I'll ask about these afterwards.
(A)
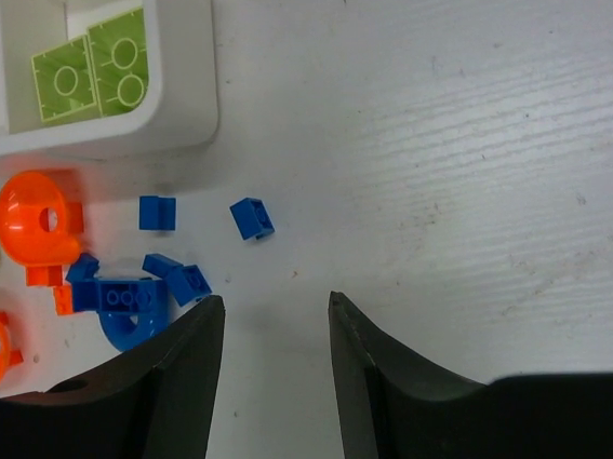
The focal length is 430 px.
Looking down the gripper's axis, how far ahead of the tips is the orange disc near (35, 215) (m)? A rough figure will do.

0.08 meters.

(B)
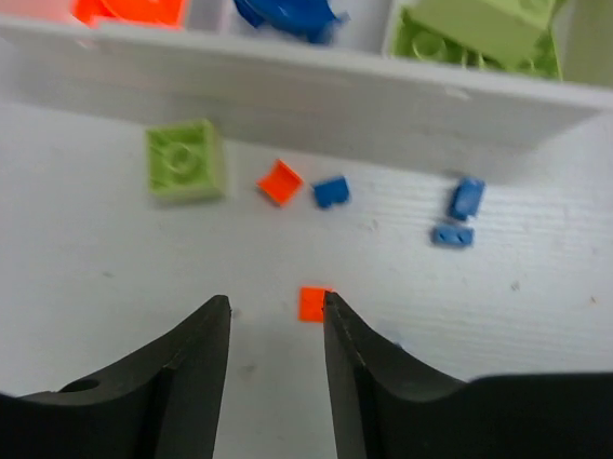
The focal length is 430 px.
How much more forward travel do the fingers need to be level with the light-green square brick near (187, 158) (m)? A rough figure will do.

0.08 meters.

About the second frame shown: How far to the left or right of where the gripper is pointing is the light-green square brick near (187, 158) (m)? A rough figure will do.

0.04 meters to the left.

